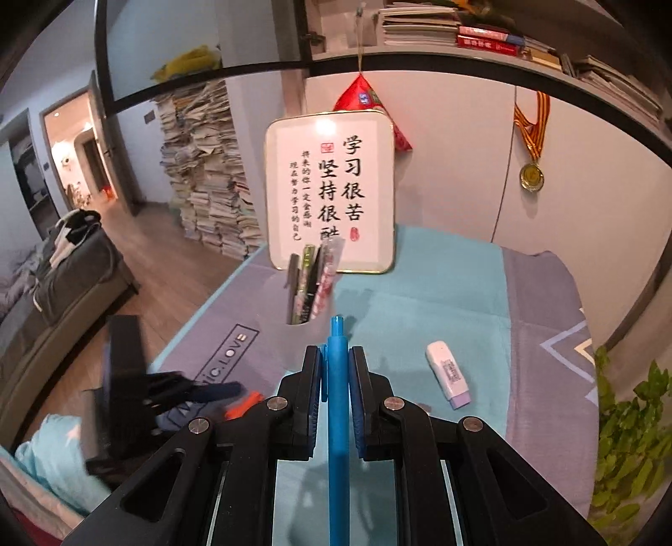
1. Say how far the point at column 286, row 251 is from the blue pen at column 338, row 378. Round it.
roughly 30cm
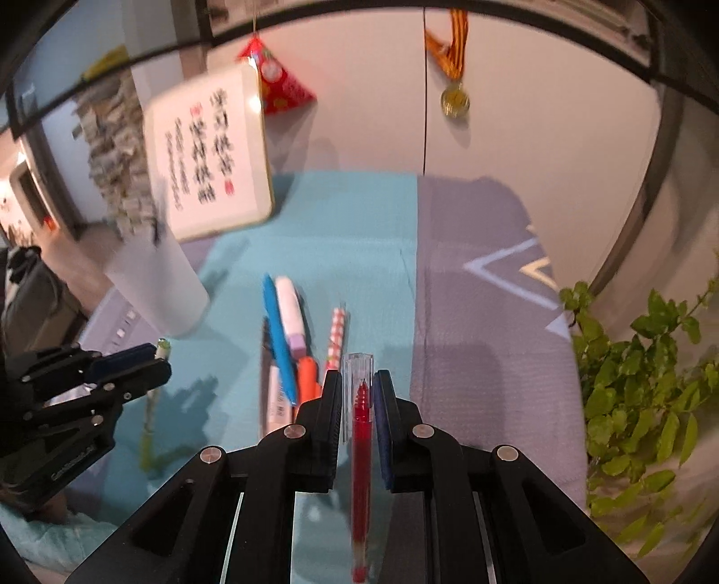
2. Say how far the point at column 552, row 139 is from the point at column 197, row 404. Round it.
roughly 70cm
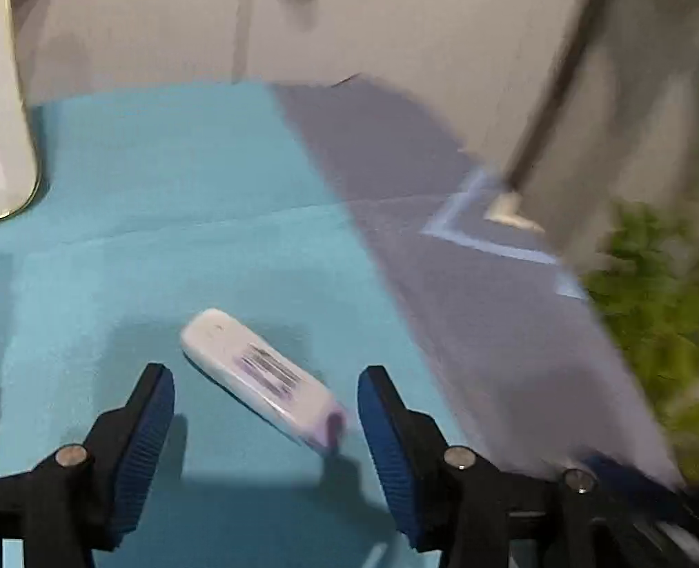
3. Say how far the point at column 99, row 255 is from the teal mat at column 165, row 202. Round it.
roughly 5cm
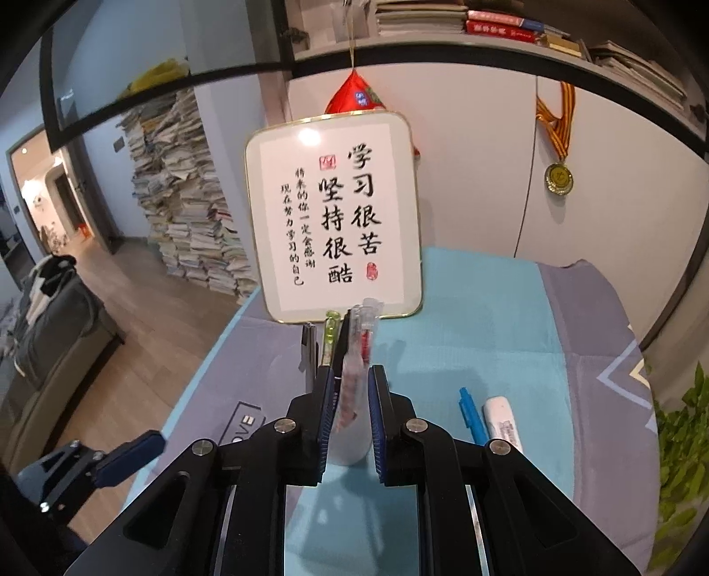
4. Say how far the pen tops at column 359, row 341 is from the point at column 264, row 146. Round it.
roughly 25cm
